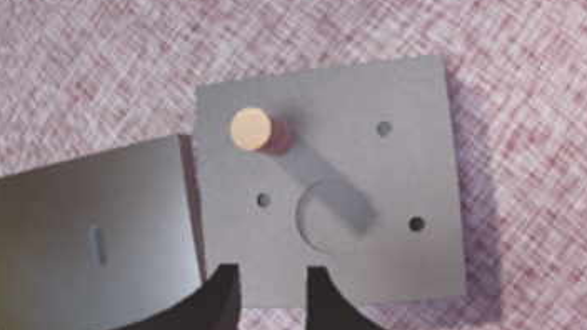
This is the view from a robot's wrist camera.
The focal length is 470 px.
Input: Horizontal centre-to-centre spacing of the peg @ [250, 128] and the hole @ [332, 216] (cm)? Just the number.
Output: 5
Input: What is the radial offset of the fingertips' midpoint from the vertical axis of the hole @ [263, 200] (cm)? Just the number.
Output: 4
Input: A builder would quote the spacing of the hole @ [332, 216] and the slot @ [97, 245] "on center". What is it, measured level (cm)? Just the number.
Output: 14
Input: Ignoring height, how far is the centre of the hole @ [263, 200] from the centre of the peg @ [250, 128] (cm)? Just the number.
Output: 3
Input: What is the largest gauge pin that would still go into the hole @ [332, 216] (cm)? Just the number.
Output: 4
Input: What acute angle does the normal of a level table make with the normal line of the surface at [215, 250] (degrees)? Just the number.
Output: 0
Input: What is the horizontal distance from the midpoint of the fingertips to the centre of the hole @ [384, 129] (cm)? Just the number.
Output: 6
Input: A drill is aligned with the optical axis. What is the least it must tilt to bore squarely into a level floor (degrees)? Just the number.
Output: 15
